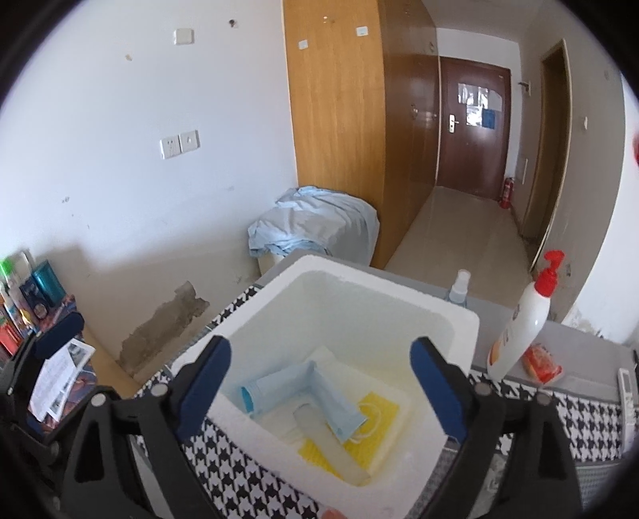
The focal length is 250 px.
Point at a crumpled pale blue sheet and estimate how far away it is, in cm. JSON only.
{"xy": [315, 223], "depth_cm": 117.5}
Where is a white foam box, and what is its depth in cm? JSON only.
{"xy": [358, 274], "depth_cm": 22.0}
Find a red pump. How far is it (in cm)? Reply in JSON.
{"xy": [519, 331], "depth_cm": 21.2}
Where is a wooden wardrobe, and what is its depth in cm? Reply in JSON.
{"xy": [340, 119], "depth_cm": 112.9}
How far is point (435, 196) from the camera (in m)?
2.835
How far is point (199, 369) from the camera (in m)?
0.076
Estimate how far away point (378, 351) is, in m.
0.235
